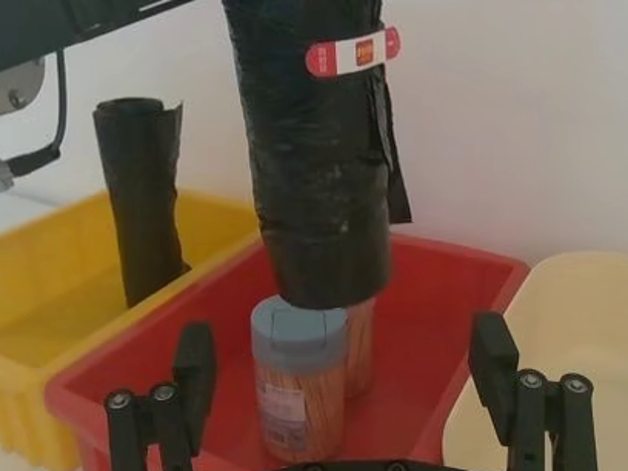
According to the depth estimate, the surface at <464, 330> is 41.1 cm from the camera.
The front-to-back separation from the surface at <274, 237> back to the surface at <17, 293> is 24.0 cm.
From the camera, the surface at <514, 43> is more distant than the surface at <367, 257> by 16.6 cm.
